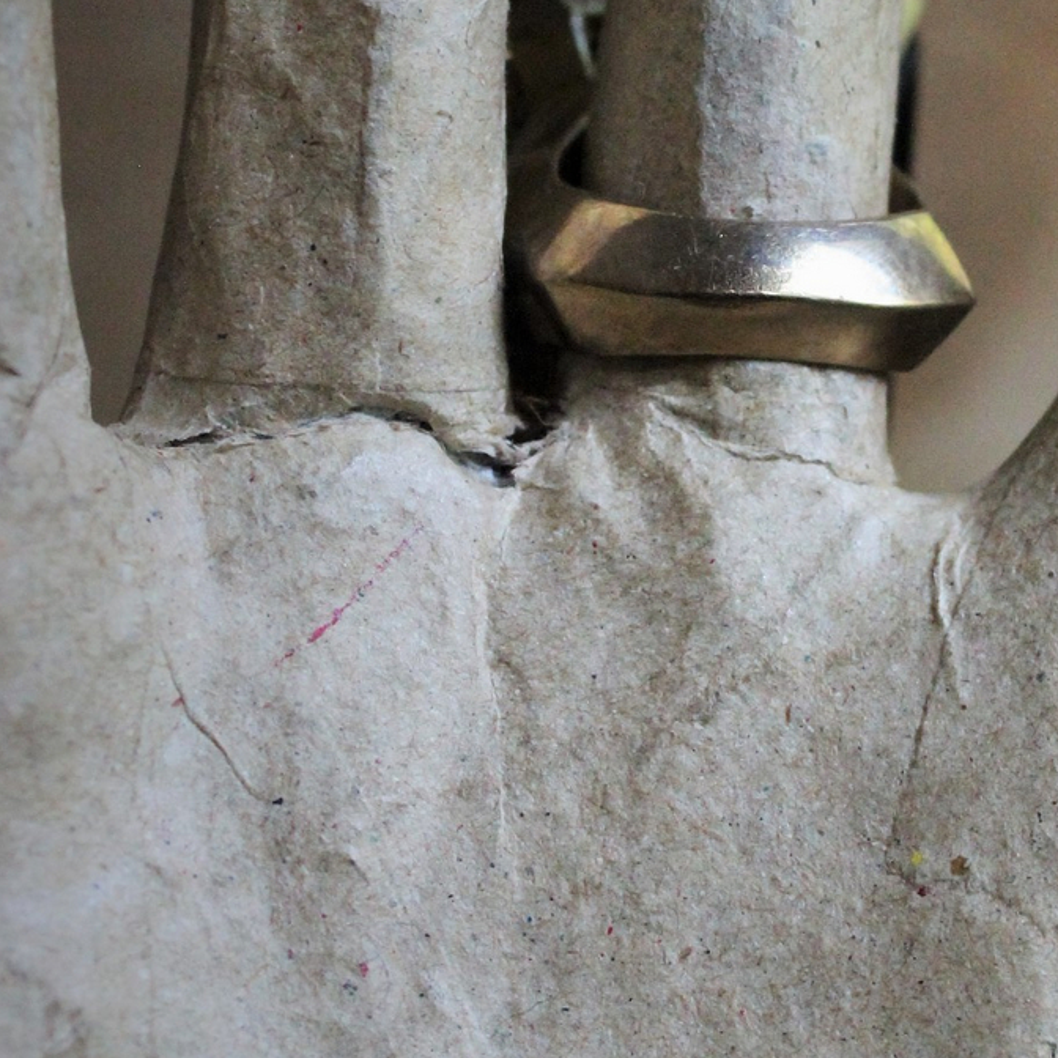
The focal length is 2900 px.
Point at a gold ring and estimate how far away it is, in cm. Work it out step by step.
Pixel: (699, 254)
Edges: (512, 133), (923, 356)
Size in the image = √((923 - 512)² + (356 - 133)²) = 468 px
Real size ≈ 2.5 cm
Depth = focal length · real size / size in the image = 2900 · 2.5 / 468 = 15.5 cm
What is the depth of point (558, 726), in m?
0.149
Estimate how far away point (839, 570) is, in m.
0.153
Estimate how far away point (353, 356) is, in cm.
15.2
